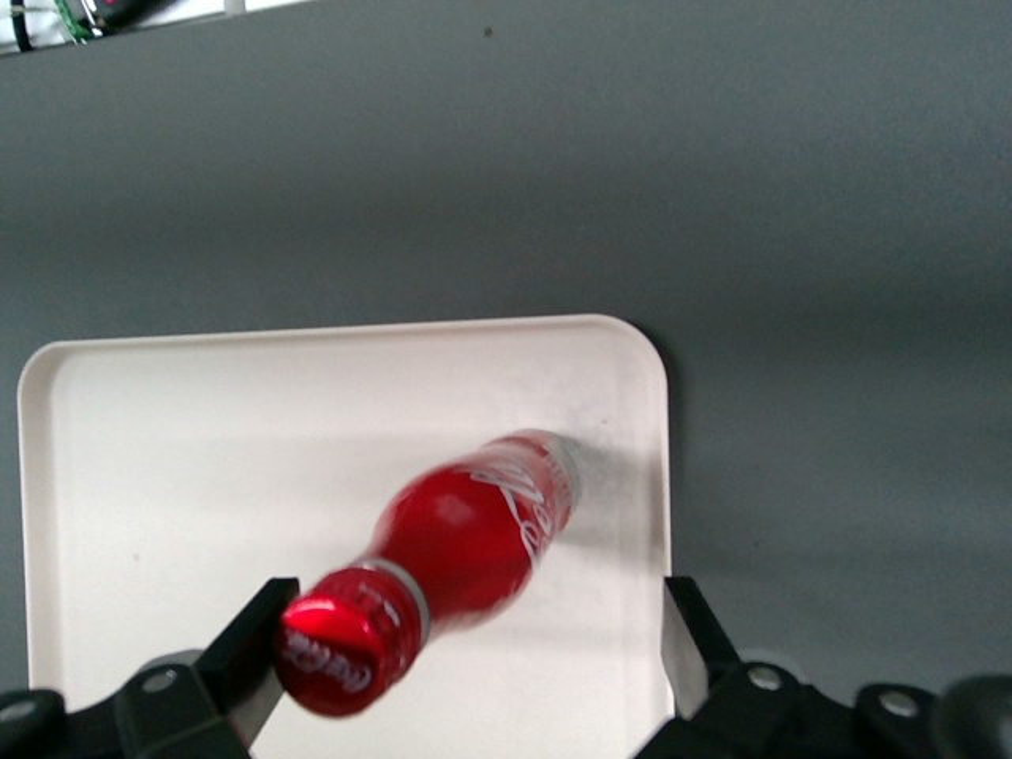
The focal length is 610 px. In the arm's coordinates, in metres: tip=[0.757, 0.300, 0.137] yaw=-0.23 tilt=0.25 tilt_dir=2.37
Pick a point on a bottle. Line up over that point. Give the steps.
Bottle: at (459, 552)
Spot straight below the gripper: (474, 589)
Gap right in the image ≈ -0.002 m
Gap up in the image ≈ 0.010 m
Image right, in the arm's axes = (cos(yaw), sin(yaw)) = (cos(-0.23), sin(-0.23)) = (0.974, -0.228)
Image up, in the arm's axes = (-sin(yaw), cos(yaw)) = (0.228, 0.974)
Move = gap right * image right + gap up * image up = -0.002 * (0.974, -0.228) + 0.010 * (0.228, 0.974) = (0.000, 0.010) m
New position = tip + move = (0.757, 0.300) + (0.000, 0.010) = (0.757, 0.310) m
Distance to move = sqrt(0.000^2 + 0.010^2) = 0.010 m
Lined up already (within 0.02 m)? 0.010 < 0.02, so yes
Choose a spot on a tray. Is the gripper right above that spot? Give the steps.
Tray: at (188, 460)
Spot straight below the gripper: (474, 589)
Gap right in the image ≈ -0.215 m
Gap up in the image ≈ 0.010 m
Image right, in the arm's axes = (cos(yaw), sin(yaw)) = (cos(-0.23), sin(-0.23)) = (0.974, -0.228)
Image up, in the arm's axes = (-sin(yaw), cos(yaw)) = (0.228, 0.974)
Move = gap right * image right + gap up * image up = -0.215 * (0.974, -0.228) + 0.010 * (0.228, 0.974) = (-0.207, 0.059) m
New position = tip + move = (0.757, 0.300) + (-0.207, 0.059) = (0.550, 0.359) m
Distance to move = sqrt((-0.207)^2 + 0.059^2) = 0.215 m
Lined up (within 0.02 m)? 0.215 >= 0.02, so no
